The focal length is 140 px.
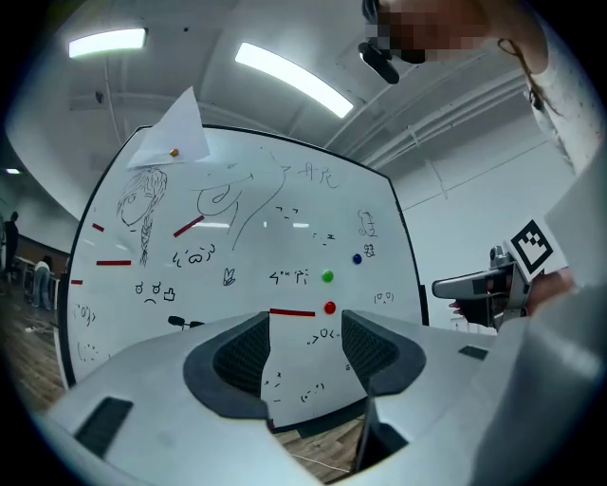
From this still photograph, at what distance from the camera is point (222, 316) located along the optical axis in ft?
0.797

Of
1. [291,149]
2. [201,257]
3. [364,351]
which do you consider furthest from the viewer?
[291,149]

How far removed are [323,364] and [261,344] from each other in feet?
1.000

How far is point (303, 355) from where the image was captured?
0.884ft

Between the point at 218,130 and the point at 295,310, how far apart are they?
62.7cm

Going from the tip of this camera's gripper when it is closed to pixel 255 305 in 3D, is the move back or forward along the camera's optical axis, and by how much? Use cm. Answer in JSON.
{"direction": "forward", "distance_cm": 16.5}

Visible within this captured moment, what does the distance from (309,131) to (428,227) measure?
2215 millimetres

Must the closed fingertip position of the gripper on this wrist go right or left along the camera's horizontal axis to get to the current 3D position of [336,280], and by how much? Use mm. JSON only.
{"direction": "right", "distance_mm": 73}

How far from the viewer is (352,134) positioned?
1.976 metres

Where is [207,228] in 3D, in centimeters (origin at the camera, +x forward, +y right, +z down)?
(28.7, -22.2, -3.2)

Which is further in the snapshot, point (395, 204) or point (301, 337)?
point (395, 204)

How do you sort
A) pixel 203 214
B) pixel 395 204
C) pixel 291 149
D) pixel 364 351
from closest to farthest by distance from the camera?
pixel 364 351 → pixel 203 214 → pixel 291 149 → pixel 395 204

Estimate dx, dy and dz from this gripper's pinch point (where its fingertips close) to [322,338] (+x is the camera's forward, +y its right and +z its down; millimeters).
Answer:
(188, 33, 173)

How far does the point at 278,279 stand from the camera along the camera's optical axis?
0.311m

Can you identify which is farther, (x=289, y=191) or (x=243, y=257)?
(x=289, y=191)

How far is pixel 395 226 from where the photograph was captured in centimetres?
55.1

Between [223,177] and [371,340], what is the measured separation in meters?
0.441

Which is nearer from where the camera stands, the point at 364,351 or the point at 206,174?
the point at 364,351

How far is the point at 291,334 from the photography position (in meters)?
0.279

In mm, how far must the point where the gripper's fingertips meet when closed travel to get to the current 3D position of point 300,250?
248

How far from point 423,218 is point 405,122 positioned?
5.124ft

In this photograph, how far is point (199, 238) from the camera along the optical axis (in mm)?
274

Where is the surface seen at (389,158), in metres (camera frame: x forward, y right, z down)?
(1.704, 1.195, -1.188)

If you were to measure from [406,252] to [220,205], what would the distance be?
0.677 m

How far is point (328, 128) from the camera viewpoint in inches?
72.14

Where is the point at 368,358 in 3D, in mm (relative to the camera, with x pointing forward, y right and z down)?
(62, 34, 64)

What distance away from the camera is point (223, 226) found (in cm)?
30.3
